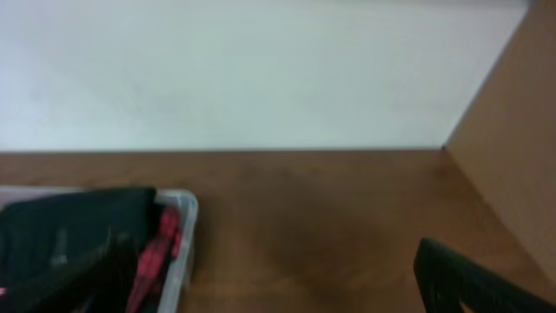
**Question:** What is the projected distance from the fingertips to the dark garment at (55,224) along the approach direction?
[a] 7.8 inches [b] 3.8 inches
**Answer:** [a]

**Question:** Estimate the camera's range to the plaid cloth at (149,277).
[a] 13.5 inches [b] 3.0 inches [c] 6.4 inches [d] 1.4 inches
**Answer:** [a]

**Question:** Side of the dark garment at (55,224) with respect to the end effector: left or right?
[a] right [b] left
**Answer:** [b]

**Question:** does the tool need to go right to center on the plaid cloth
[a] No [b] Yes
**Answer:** [a]

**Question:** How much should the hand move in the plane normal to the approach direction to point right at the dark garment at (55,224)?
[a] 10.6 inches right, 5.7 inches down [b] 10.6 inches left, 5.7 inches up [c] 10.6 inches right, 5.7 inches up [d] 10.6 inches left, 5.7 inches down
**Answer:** [d]

